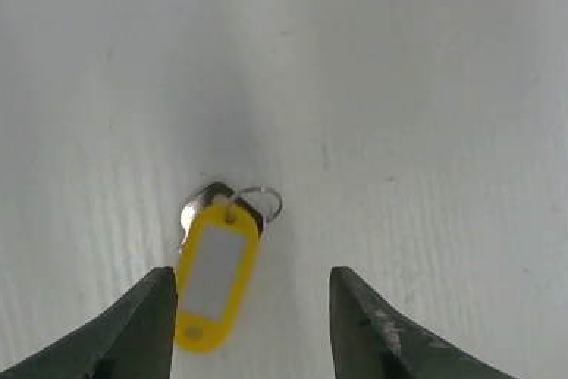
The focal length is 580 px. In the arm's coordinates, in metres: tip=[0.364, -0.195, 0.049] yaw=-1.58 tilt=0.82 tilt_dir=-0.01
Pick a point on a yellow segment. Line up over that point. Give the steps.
Yellow segment: at (231, 250)
Spot straight below the gripper: (249, 261)
Error right in the picture ≈ -0.006 m
Error up in the picture ≈ 0.003 m
Picture right, in the arm's axes = (cos(yaw), sin(yaw)) = (cos(-1.58), sin(-1.58)) = (-0.009, -1.000)
Picture up, in the arm's axes = (-sin(yaw), cos(yaw)) = (1.000, -0.009)
Move = error right * picture right + error up * picture up = -0.006 * (-0.009, -1.000) + 0.003 * (1.000, -0.009) = (0.003, 0.006) m
Goal = tip + move = (0.364, -0.195) + (0.003, 0.006) = (0.367, -0.189) m
Distance to move = sqrt(0.003^2 + 0.006^2) = 0.007 m
Lined up before moving (within 0.02 m)? 0.007 < 0.02, so yes
